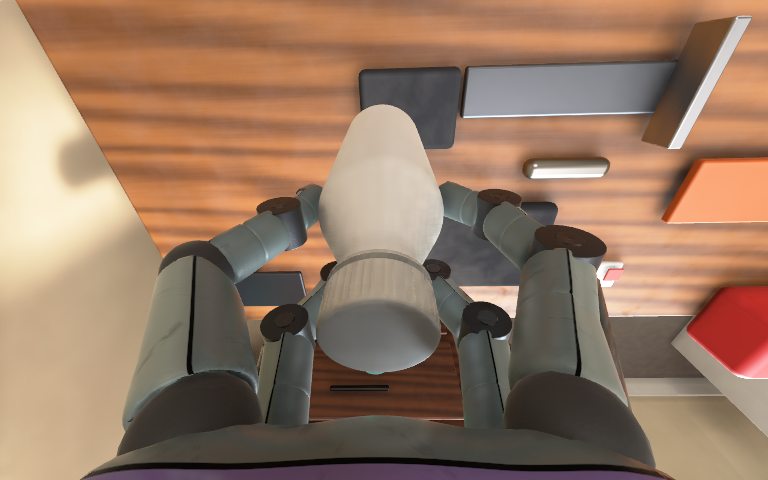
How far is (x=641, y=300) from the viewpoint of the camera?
55.5 cm

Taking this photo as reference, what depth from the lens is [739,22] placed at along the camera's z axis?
27.1 cm

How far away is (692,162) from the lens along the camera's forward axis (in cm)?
40.4

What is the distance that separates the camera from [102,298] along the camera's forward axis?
60.0 cm

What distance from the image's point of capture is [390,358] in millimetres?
73

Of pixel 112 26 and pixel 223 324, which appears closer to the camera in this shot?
pixel 223 324

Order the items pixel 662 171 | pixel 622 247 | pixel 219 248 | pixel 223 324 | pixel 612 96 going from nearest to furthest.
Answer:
pixel 223 324 < pixel 219 248 < pixel 612 96 < pixel 662 171 < pixel 622 247

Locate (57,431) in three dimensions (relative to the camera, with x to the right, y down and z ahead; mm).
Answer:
(-624, 366, 516)

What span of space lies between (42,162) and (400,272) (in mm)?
785

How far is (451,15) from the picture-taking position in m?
0.316

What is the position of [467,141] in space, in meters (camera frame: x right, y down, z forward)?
(0.121, -0.143, 0.392)

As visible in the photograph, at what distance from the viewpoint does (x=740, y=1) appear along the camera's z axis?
0.307 metres

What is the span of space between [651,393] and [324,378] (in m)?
2.335

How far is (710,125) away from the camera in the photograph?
0.377 m

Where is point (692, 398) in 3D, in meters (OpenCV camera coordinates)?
(2.146, 1.103, 1.877)

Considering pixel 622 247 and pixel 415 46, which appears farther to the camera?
pixel 622 247

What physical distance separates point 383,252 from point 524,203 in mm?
422

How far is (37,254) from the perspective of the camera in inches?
19.33

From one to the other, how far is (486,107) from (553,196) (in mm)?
191

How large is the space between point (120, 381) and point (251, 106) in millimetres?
730

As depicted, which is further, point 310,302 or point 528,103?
point 528,103

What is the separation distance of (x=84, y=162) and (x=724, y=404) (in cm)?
346.1

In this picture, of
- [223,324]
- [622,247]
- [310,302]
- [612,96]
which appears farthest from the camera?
[622,247]
